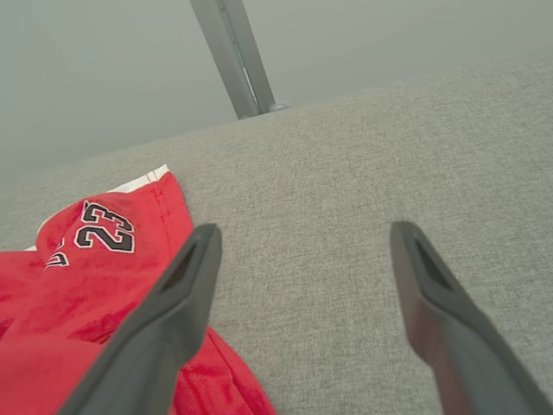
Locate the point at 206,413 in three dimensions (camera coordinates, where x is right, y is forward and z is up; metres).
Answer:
(-0.027, 0.170, -0.081)

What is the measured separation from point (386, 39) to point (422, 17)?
0.196ft

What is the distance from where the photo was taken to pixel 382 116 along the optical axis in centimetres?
33.4

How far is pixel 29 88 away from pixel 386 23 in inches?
23.96

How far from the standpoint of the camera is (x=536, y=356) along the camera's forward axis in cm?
15.8

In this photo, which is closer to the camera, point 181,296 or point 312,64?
point 181,296

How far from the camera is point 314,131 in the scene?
0.35 meters

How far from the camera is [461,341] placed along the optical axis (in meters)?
0.07

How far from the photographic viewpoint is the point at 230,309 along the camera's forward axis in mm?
217

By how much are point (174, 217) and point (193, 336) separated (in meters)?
0.21

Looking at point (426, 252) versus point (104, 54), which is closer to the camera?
point (426, 252)

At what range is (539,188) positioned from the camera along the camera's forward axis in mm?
222

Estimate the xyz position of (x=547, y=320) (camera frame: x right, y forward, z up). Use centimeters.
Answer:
(10.9, 16.7, -4.5)

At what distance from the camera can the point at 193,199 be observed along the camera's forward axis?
31.0 cm

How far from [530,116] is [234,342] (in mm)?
238

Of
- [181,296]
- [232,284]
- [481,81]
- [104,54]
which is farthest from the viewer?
[104,54]

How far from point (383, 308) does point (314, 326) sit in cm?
3.3

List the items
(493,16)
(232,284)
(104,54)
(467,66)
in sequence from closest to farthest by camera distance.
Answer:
(232,284) < (467,66) < (493,16) < (104,54)

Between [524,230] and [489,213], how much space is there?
0.064 ft

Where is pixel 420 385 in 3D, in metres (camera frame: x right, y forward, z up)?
(0.056, 0.163, -0.069)

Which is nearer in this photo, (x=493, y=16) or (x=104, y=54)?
(x=493, y=16)

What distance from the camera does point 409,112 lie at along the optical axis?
0.33 m

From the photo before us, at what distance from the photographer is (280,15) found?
25.20 inches
